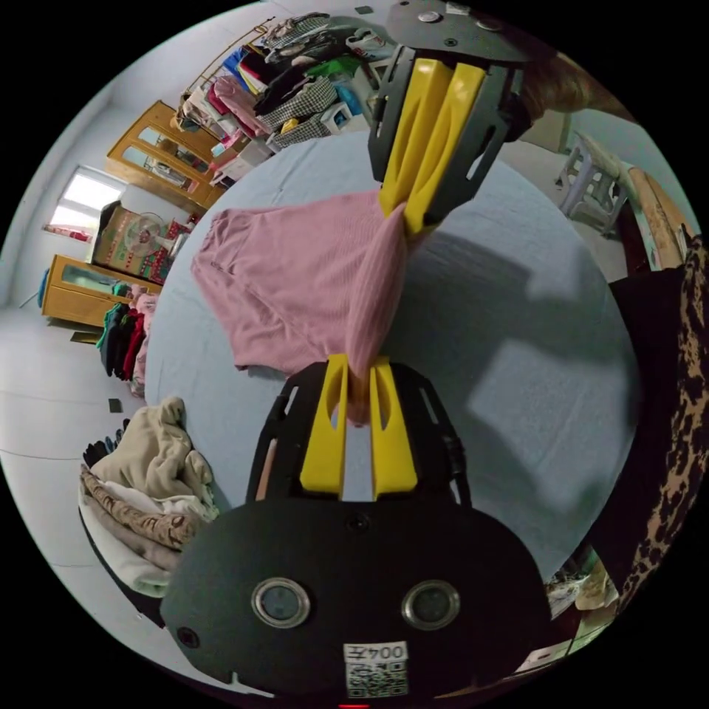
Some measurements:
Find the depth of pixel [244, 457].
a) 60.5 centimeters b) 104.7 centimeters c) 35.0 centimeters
c
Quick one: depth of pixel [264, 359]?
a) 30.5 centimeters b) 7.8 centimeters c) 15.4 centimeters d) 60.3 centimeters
a
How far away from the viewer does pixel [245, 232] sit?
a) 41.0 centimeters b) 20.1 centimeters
a
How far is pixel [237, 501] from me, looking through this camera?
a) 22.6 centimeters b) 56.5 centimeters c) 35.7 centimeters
c
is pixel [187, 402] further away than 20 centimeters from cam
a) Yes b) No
a
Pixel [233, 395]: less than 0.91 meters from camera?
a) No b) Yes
b
